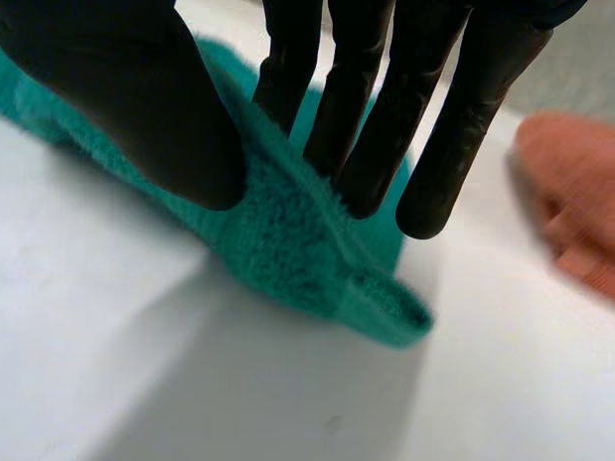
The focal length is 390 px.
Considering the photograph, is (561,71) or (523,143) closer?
(523,143)

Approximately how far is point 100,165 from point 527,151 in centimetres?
29.2

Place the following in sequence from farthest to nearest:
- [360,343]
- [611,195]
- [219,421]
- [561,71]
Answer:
[561,71]
[611,195]
[360,343]
[219,421]

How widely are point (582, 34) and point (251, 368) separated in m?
0.62

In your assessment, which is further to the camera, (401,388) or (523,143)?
(523,143)

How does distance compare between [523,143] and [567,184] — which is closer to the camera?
[567,184]

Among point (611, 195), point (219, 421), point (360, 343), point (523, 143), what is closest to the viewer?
point (219, 421)

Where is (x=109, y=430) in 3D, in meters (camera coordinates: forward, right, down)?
(0.112, -0.057, 0.058)

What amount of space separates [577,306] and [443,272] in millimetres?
79

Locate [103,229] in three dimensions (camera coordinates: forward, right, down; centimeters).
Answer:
(16.0, -8.4, -0.1)

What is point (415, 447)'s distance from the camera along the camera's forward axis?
0.431 ft

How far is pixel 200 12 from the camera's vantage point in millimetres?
475

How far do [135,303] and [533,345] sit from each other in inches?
6.74

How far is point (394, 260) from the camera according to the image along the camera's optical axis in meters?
0.20

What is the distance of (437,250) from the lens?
21.5cm

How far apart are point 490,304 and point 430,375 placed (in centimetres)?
6.2

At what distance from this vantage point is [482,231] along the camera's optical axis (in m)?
0.24

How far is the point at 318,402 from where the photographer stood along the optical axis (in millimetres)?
133

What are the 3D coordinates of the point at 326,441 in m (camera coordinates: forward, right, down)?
(0.126, 0.006, 0.068)

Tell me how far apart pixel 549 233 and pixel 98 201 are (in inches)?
9.96

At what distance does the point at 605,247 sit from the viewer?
208mm

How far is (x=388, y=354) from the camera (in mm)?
154

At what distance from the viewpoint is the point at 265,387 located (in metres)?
0.13
